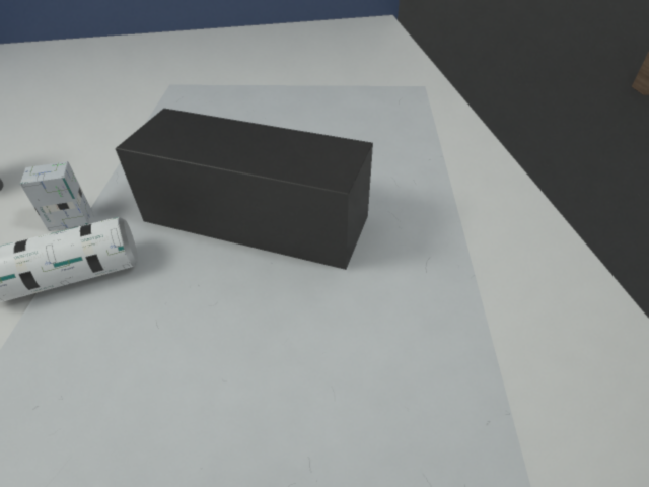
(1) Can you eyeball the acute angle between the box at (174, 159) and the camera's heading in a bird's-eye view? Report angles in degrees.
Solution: Approx. 71°
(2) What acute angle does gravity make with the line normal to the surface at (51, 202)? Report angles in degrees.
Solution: Approx. 90°
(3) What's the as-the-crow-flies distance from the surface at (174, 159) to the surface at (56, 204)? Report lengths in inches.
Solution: Approx. 6 inches
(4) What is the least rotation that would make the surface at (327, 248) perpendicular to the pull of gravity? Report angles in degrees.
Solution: Approx. 90°
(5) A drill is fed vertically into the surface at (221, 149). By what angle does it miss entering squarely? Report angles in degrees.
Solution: Approx. 0°
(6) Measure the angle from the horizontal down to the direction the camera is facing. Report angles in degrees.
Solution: Approx. 44°
